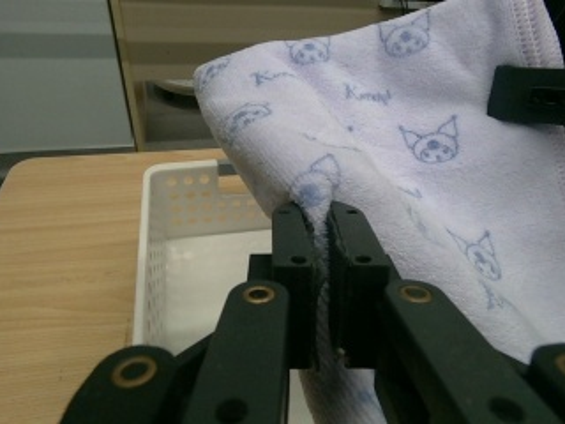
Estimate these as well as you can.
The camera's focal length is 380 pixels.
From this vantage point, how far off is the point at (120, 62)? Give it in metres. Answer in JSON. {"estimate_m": 1.259}
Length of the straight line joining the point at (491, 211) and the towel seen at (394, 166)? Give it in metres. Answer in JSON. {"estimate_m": 0.047}
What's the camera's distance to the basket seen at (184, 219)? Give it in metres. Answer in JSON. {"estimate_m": 0.375}
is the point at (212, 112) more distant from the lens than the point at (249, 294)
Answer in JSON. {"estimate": true}
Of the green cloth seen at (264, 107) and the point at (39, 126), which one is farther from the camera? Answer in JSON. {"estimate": null}
